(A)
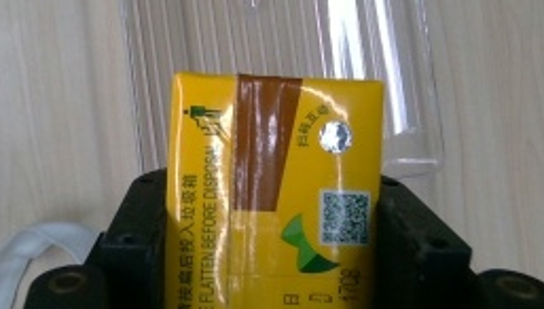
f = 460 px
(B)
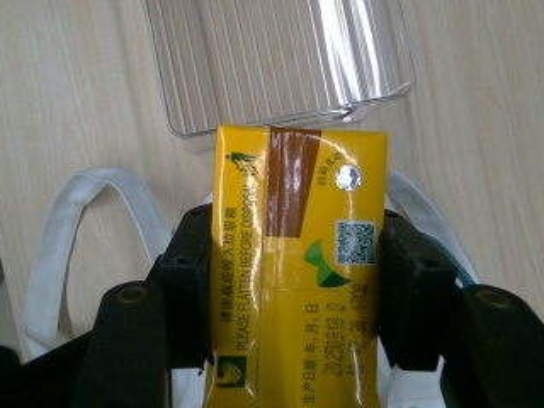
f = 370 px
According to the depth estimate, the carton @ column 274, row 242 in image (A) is 8.1 centimeters from the camera.
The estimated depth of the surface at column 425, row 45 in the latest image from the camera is 31.8 centimeters.
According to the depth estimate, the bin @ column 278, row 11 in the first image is 31.7 centimeters from the camera.
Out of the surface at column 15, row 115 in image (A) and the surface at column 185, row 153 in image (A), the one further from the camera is the surface at column 15, row 115 in image (A).
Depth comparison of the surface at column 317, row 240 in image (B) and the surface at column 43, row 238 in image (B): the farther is the surface at column 43, row 238 in image (B).
